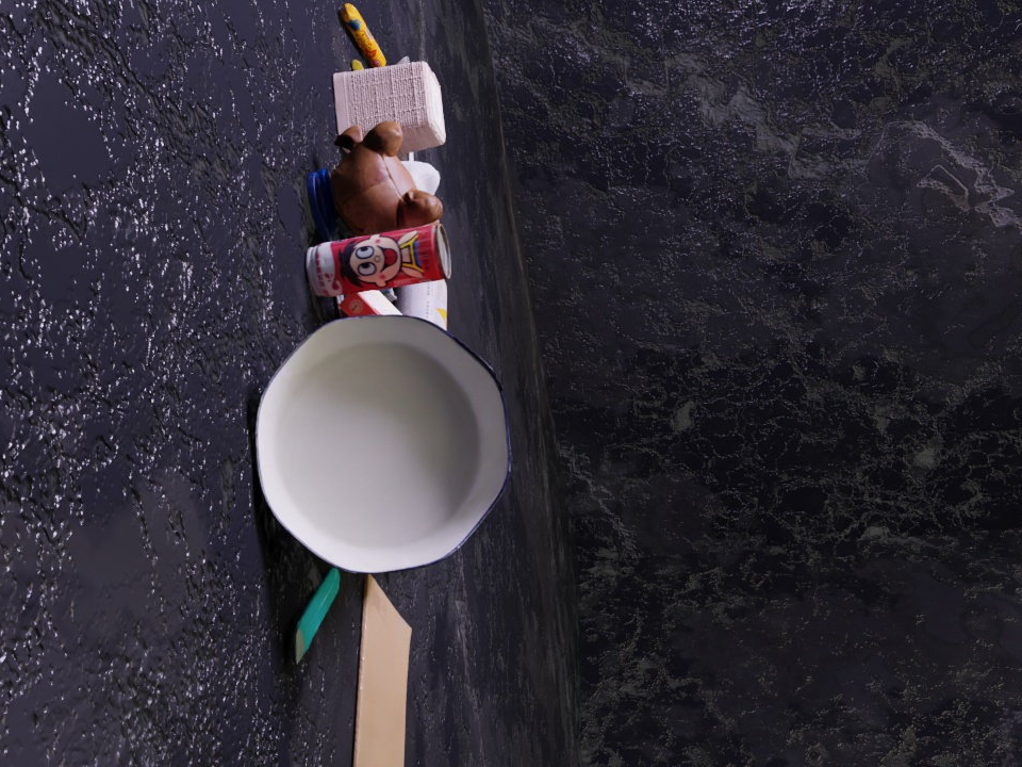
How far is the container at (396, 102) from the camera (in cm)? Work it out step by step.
Opposite edges: (334, 108), (442, 108)
Physical span parallel to the image plane ≈ 12.6 cm
Span in the image = 442 − 334 = 108 px
Focal length ≈ 980 px
Distance = focal length × physical span ÷ span in the image = 980 × 12.6 ÷ 108 = 114.3 cm
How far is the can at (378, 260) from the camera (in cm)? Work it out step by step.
Opposite edges: (306, 272), (450, 250)
Physical span parallel to the image plane ≈ 14.1 cm
Span in the image = √((450 − 306)² + (272 − 250)²) = 146 px
Distance = focal length × physical span ÷ span in the image = 980 × 14.1 ÷ 146 = 94.6 cm
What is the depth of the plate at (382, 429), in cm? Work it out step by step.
Opposite edges: (382, 316), (382, 573)
Physical span parallel to the image plane ≈ 20.7 cm
Span in the image = 573 − 316 = 257 px
Distance = focal length × physical span ÷ span in the image = 980 × 20.7 ÷ 257 = 78.9 cm
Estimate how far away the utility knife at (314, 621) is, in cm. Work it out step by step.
Opposite edges: (339, 571), (294, 660)
Physical span parallel to the image plane ≈ 8.6 cm
Span in the image = √((339 − 294)² + (660 − 571)²) = 100 px
Distance = focal length × physical span ÷ span in the image = 980 × 8.6 ÷ 100 = 84.3 cm
